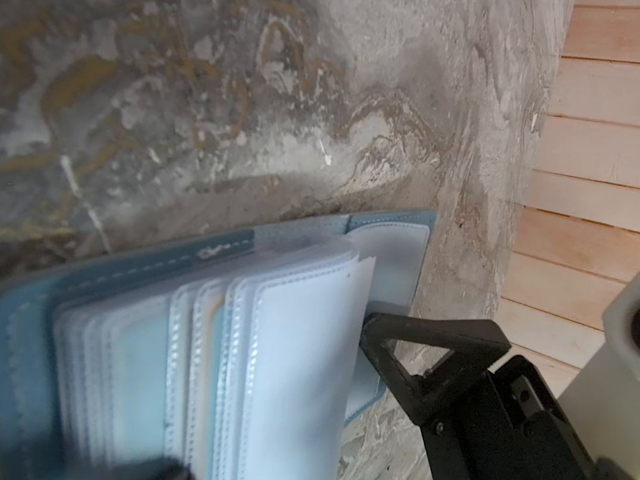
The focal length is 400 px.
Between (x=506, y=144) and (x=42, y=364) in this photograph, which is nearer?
(x=42, y=364)

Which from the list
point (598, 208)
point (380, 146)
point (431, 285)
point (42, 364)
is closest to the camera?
point (42, 364)

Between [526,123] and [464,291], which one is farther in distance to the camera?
[526,123]

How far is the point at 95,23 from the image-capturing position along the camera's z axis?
0.257ft

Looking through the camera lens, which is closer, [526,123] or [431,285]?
[431,285]

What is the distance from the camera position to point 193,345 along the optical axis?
93mm

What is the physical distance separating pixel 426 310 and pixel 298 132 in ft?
0.574

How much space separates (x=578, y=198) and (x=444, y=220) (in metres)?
0.372

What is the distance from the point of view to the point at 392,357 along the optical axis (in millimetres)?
185

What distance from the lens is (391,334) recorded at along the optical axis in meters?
0.175

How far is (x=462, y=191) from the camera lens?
0.847 ft

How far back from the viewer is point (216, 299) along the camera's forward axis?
94mm

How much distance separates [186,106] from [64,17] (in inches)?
0.96

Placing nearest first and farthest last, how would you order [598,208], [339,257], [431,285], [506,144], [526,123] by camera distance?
1. [339,257]
2. [431,285]
3. [506,144]
4. [526,123]
5. [598,208]

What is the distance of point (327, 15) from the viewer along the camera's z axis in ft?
0.393

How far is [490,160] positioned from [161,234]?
10.45 inches

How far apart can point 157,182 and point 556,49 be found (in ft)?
1.448

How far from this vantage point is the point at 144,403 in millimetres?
89

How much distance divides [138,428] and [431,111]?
166 millimetres

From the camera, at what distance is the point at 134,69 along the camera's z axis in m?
0.085

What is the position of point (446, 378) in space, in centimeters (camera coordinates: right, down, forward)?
(6.5, 6.7, 19.5)

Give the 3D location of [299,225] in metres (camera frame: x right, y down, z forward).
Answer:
(-0.005, -0.004, 0.132)

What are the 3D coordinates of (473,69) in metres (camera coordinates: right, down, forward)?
(0.089, -0.091, 0.220)
